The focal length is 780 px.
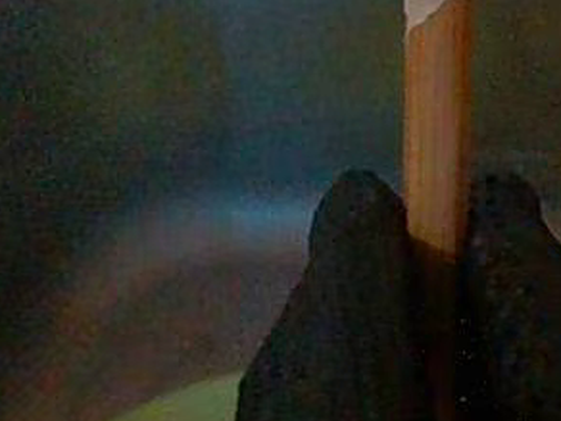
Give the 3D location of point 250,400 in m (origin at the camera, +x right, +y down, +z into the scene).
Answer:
(-0.002, 0.016, 0.067)

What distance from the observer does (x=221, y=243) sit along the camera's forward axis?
417 mm

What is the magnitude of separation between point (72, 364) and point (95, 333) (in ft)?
0.06

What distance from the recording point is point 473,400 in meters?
0.07

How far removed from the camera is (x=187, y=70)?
14.52 inches

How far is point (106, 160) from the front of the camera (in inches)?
15.01

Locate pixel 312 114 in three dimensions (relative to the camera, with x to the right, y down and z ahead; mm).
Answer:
(16, -48, 386)

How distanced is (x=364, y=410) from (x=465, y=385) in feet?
0.06

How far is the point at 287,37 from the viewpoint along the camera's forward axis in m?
0.36

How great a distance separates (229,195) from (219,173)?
0.042ft

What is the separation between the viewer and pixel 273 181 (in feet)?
1.36

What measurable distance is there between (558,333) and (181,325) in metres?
0.34

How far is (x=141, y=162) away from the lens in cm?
39.4

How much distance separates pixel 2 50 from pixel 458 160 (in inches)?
11.10

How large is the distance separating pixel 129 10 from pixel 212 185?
0.344 ft

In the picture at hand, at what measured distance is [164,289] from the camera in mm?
405

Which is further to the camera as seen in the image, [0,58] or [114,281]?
[114,281]

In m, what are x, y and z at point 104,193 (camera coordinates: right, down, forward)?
(-0.085, -0.009, 0.390)

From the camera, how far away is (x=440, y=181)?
0.268 ft
